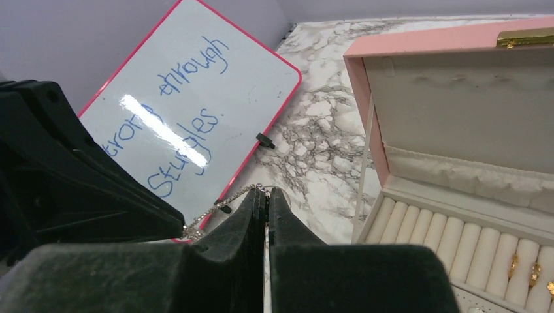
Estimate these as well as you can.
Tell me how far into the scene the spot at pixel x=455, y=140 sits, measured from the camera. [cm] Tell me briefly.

The depth is 23.9cm.

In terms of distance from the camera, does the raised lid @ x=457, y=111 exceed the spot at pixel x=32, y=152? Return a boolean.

True

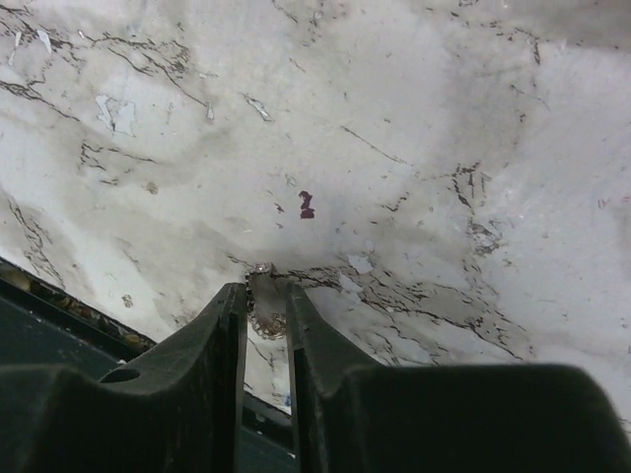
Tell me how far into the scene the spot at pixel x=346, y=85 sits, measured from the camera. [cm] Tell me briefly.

The depth is 11.5cm.

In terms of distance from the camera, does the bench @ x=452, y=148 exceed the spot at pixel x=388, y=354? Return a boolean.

False

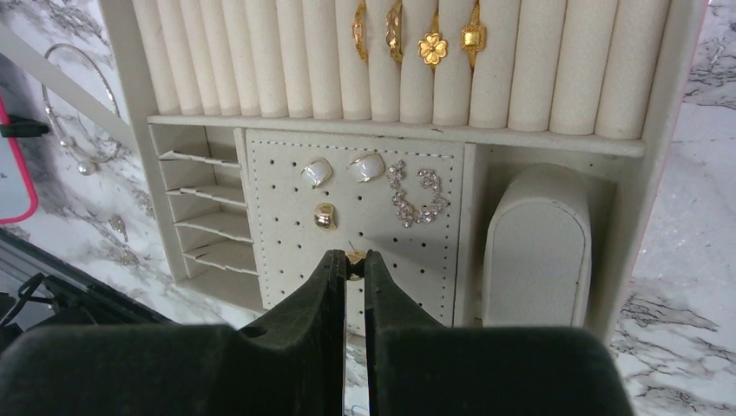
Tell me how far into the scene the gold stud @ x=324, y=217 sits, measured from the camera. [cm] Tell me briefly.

The depth is 16.8cm.

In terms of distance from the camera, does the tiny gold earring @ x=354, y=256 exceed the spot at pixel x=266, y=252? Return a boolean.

False

